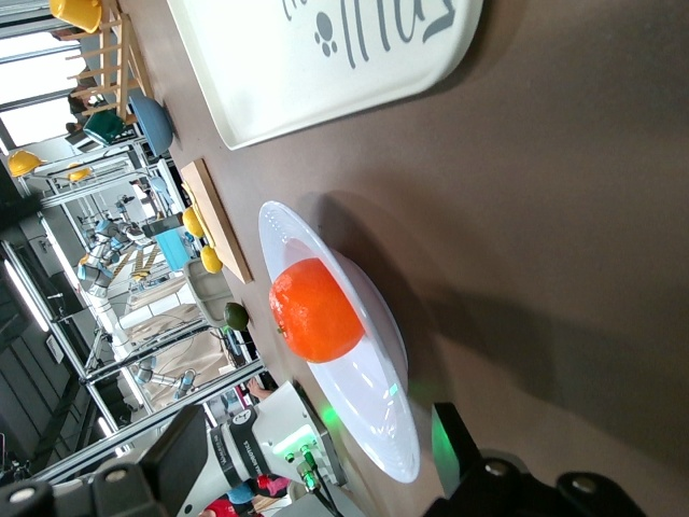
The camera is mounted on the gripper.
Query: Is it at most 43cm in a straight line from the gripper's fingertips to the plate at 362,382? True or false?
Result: true
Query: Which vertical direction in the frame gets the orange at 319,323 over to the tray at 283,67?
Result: up
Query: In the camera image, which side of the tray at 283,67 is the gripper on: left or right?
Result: right
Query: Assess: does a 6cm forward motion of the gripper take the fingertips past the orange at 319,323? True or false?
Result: false
